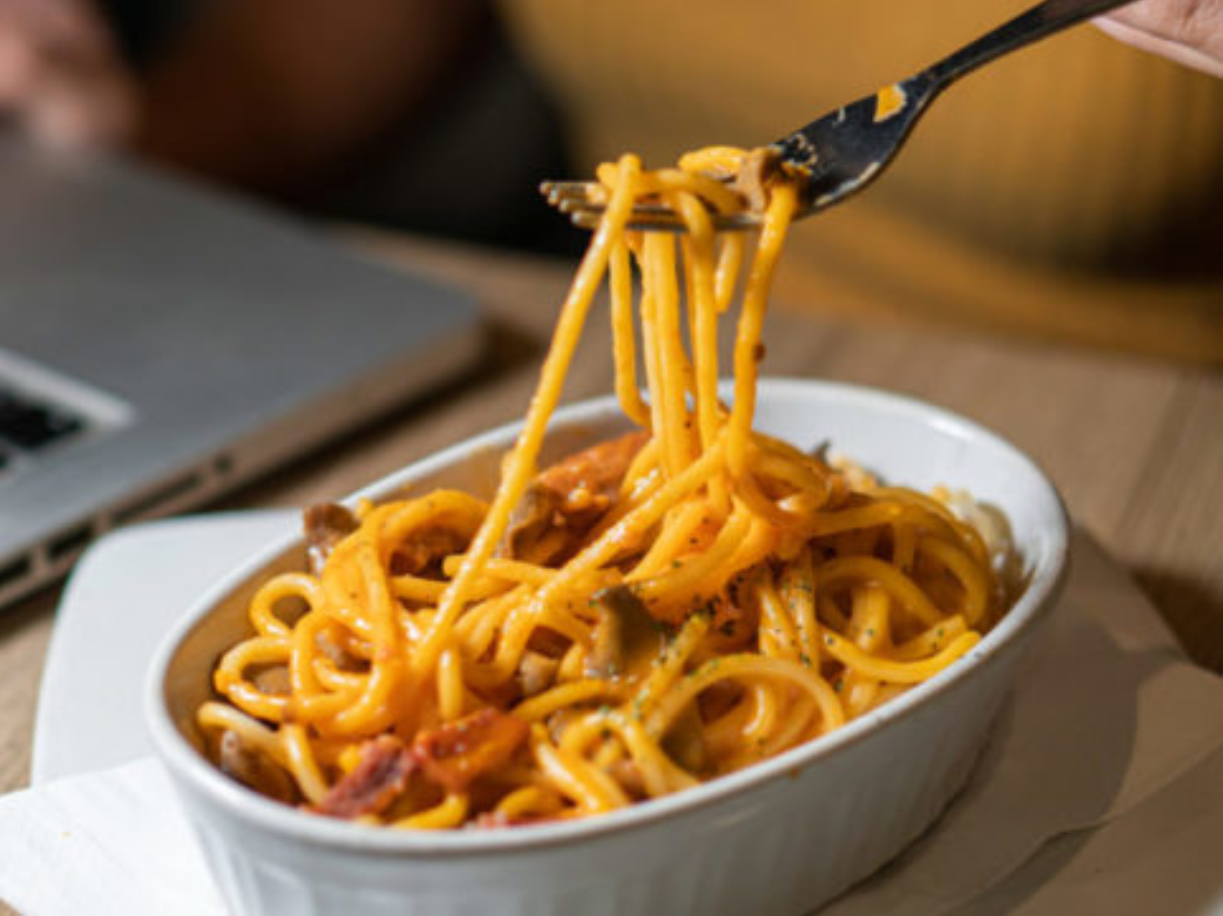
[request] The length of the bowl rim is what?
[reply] roughly 153 millimeters
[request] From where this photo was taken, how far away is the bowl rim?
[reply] roughly 423 millimeters
